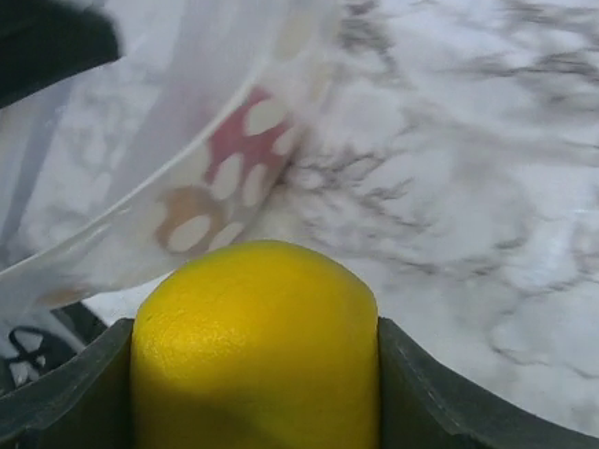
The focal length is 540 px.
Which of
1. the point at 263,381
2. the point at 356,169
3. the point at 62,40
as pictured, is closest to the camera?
the point at 263,381

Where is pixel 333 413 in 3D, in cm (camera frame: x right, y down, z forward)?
(0.7, 4.2, 11.7)

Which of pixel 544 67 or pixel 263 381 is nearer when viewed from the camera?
pixel 263 381

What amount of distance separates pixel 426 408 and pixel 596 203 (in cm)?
23.8

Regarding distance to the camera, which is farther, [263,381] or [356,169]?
[356,169]

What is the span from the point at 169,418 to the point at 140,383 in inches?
0.42

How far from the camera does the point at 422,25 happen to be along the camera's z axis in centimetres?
36.4

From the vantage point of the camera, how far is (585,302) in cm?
27.6

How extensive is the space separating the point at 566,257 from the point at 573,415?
8.1 cm

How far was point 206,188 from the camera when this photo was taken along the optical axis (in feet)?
1.04

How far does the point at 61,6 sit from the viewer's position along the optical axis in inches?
8.23

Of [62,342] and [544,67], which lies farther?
[62,342]

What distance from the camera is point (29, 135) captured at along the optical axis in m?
0.23

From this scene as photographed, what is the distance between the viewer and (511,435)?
0.07 meters

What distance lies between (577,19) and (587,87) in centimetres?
4.1

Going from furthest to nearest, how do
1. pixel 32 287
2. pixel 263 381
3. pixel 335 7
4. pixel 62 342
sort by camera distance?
pixel 62 342 > pixel 335 7 > pixel 32 287 > pixel 263 381

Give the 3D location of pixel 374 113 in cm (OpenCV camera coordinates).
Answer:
(5.0, -7.4, 37.0)

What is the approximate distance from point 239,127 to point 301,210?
0.09 m

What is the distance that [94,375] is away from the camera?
10.1cm

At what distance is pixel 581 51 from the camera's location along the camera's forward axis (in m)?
0.30

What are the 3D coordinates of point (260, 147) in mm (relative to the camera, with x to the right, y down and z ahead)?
(-25, -49, 351)

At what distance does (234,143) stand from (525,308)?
0.618 feet

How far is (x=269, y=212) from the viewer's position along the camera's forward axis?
40.1 cm
